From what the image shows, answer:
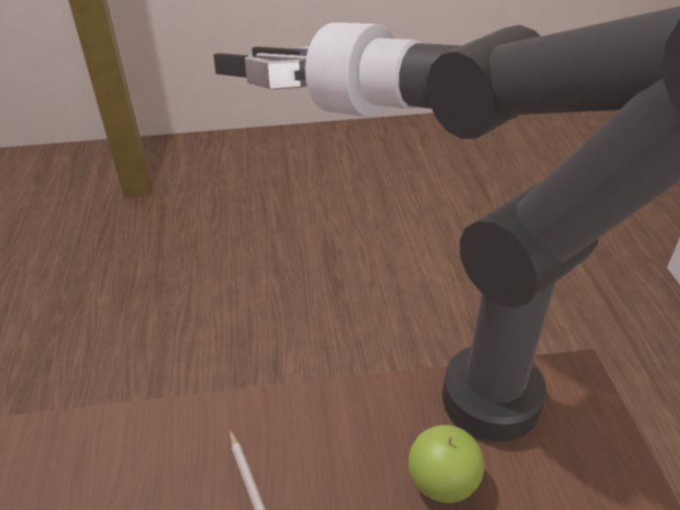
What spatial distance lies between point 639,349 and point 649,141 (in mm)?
1697

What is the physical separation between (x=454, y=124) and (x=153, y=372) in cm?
149.2

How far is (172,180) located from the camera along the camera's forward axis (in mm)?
2508

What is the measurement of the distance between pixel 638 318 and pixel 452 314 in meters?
0.547

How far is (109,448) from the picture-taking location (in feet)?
1.911

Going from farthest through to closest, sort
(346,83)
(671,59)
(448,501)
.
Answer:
(346,83), (448,501), (671,59)

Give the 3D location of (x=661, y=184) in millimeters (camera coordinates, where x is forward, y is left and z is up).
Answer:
(366, -178, 39)

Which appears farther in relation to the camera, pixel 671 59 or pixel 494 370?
pixel 494 370

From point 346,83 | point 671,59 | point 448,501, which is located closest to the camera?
point 671,59

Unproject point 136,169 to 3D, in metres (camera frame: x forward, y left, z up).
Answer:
(2.362, 0.725, 0.305)

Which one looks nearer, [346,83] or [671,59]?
[671,59]

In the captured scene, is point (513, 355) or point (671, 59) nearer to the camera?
point (671, 59)

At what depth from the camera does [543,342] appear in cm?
188.8

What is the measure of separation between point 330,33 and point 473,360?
0.309m

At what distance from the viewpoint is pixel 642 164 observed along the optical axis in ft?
1.176

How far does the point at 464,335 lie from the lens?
1.911 metres

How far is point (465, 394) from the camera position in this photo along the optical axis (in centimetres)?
57.9

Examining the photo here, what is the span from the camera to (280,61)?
0.588 meters

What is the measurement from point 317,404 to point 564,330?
57.97 inches

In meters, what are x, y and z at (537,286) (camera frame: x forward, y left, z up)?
(0.448, -0.134, -0.021)

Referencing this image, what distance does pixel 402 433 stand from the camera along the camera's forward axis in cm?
59.1

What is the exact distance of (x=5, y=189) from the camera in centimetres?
247.2

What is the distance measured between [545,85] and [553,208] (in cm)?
8.0
